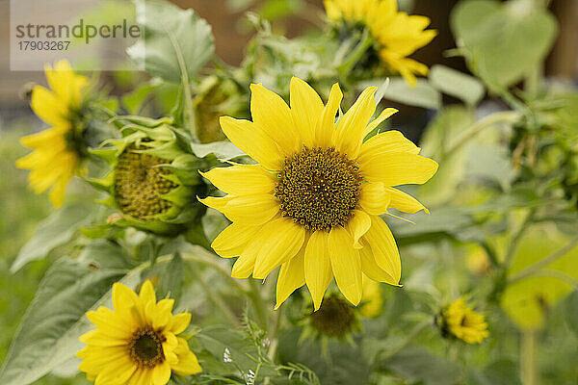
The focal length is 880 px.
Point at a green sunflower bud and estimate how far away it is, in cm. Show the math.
Pixel: (152, 180)
Endpoints: (122, 131), (185, 231)
Size in pixels = √((185 − 122)² + (231 − 131)²) = 118 px
Real size ≈ 6.9 cm
Depth = focal length × real size ÷ size in pixels = 880 × 6.9 ÷ 118 = 51.5 cm
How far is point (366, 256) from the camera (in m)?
0.466
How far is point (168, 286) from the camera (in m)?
0.525
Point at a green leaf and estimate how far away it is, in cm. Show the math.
Pixel: (52, 234)
Endpoints: (11, 269), (86, 206)
Size in pixels = √((86 − 11)² + (269 − 206)²) = 98 px
Real size ≈ 7.3 cm
Depth = focal length × real size ÷ size in pixels = 880 × 7.3 ÷ 98 = 65.6 cm
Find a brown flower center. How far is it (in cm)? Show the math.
Pixel: (319, 188)
Endpoints: (275, 190), (359, 187)
Size in pixels = √((359 − 275)² + (190 − 187)²) = 84 px
Real size ≈ 4.5 cm
Depth = focal length × real size ÷ size in pixels = 880 × 4.5 ÷ 84 = 47.1 cm
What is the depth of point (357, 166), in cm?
46.8
